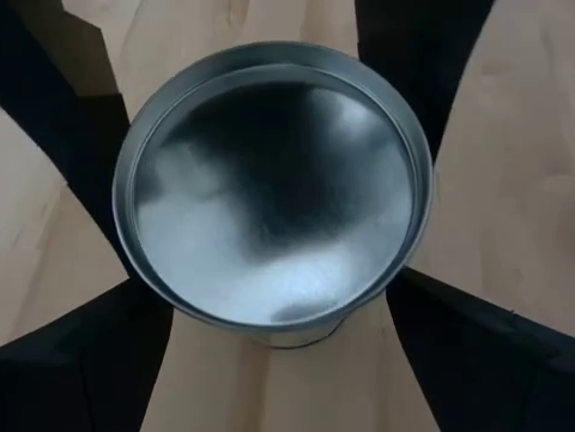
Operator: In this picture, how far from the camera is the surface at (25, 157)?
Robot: 23.7 centimeters
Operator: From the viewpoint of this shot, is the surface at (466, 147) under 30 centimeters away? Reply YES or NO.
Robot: YES
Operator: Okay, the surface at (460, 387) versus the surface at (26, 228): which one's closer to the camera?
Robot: the surface at (460, 387)
